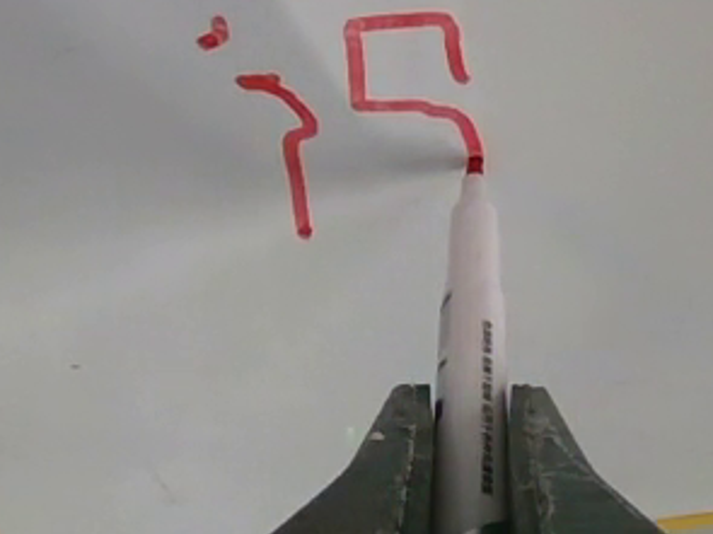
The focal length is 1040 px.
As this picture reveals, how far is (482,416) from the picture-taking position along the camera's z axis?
4.76 inches

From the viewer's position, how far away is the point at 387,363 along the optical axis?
23.0 centimetres

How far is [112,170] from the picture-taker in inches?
7.43

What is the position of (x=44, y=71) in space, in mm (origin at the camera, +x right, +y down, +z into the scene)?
(-49, -31, 172)

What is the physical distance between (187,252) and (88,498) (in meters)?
0.095

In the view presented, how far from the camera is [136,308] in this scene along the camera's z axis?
0.716ft

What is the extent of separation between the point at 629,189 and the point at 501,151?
0.087 ft

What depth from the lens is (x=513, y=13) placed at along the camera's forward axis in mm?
162

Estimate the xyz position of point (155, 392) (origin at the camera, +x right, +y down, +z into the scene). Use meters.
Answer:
(-0.043, 0.028, 0.238)

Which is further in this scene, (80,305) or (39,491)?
(39,491)

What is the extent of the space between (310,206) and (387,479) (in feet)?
0.326

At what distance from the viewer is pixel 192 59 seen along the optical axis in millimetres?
170

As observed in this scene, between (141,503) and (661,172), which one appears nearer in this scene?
(661,172)

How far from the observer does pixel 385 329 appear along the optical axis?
221 millimetres

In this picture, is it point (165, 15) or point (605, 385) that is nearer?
point (165, 15)

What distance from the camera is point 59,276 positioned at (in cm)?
21.0

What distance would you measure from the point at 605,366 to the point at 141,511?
0.415 ft

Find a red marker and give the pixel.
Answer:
(470, 300)
